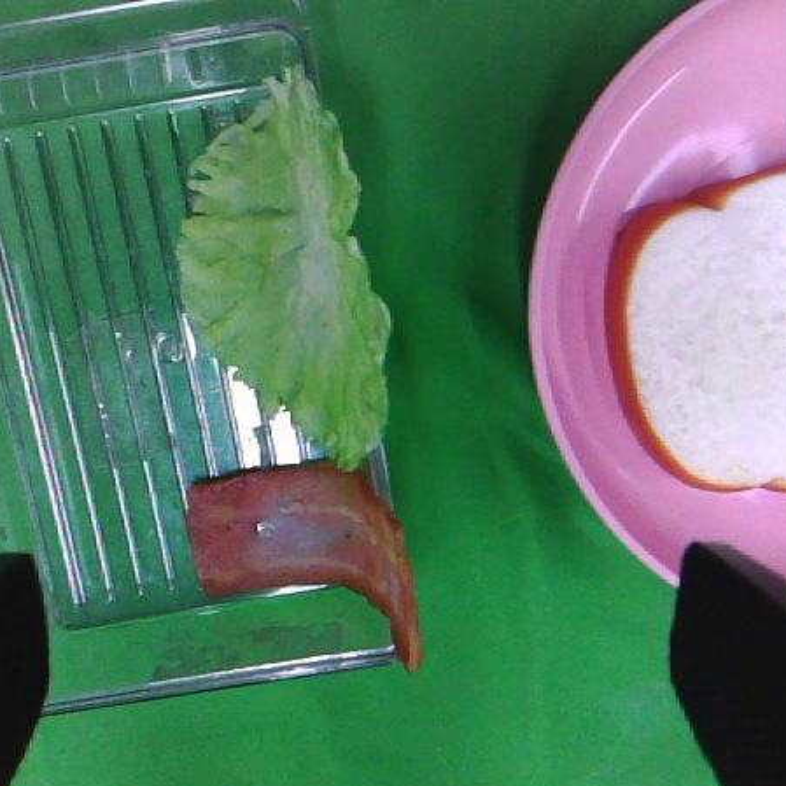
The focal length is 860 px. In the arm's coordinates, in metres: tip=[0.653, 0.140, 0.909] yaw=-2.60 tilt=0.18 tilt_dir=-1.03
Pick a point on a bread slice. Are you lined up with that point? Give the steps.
Bread slice: at (765, 293)
Spot straight below the gripper: (350, 419)
Offset right in the picture ≈ 0.126 m
Offset up in the picture ≈ 0.035 m
Picture right, in the arm's axes = (cos(yaw), sin(yaw)) = (cos(-2.60), sin(-2.60)) = (-0.857, -0.516)
Picture up, in the arm's axes = (-sin(yaw), cos(yaw)) = (0.516, -0.857)
Move = offset right · picture right + offset up · picture up = 0.126 · (-0.857, -0.516) + 0.035 · (0.516, -0.857) = (-0.090, -0.095) m
Goal = tip + move = (0.653, 0.140) + (-0.090, -0.095) = (0.563, 0.045) m
Length of the move = √((-0.090)² + (-0.095)²) = 0.131 m
Lined up (within 0.02 m)? 0.131 ≥ 0.02, so no
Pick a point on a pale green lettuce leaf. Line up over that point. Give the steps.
Pale green lettuce leaf: at (282, 305)
Spot straight below the gripper: (350, 419)
Offset right in the picture ≈ -0.022 m
Offset up in the picture ≈ 0.026 m
Picture right, in the arm's axes = (cos(yaw), sin(yaw)) = (cos(-2.60), sin(-2.60)) = (-0.857, -0.516)
Picture up, in the arm's axes = (-sin(yaw), cos(yaw)) = (0.516, -0.857)
Move = offset right · picture right + offset up · picture up = -0.022 · (-0.857, -0.516) + 0.026 · (0.516, -0.857) = (0.032, -0.011) m
Goal = tip + move = (0.653, 0.140) + (0.032, -0.011) = (0.685, 0.129) m
Length of the move = √(0.032² + (-0.011)²) = 0.034 m
Lined up before moving (within 0.02 m)? 0.034 ≥ 0.02, so no
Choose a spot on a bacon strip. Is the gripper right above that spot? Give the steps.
Bacon strip: at (301, 524)
Spot straight below the gripper: (350, 419)
Offset right in the picture ≈ -0.015 m
Offset up in the picture ≈ -0.050 m
Picture right, in the arm's axes = (cos(yaw), sin(yaw)) = (cos(-2.60), sin(-2.60)) = (-0.857, -0.516)
Picture up, in the arm's axes = (-sin(yaw), cos(yaw)) = (0.516, -0.857)
Move = offset right · picture right + offset up · picture up = -0.015 · (-0.857, -0.516) + (-0.050) · (0.516, -0.857) = (-0.013, 0.051) m
Goal = tip + move = (0.653, 0.140) + (-0.013, 0.051) = (0.640, 0.191) m
Length of the move = √((-0.013)² + 0.051²) = 0.053 m
Lined up (within 0.02 m)? 0.053 ≥ 0.02, so no
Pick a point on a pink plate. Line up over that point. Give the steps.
Pink plate: at (750, 86)
Spot straight below the gripper: (350, 419)
Offset right in the picture ≈ 0.124 m
Offset up in the picture ≈ 0.098 m
Picture right, in the arm's axes = (cos(yaw), sin(yaw)) = (cos(-2.60), sin(-2.60)) = (-0.857, -0.516)
Picture up, in the arm's axes = (-sin(yaw), cos(yaw)) = (0.516, -0.857)
Move = offset right · picture right + offset up · picture up = 0.124 · (-0.857, -0.516) + 0.098 · (0.516, -0.857) = (-0.056, -0.148) m
Goal = tip + move = (0.653, 0.140) + (-0.056, -0.148) = (0.597, -0.008) m
Length of the move = √((-0.056)² + (-0.148)²) = 0.158 m
Lined up before moving (within 0.02 m)? 0.158 ≥ 0.02, so no
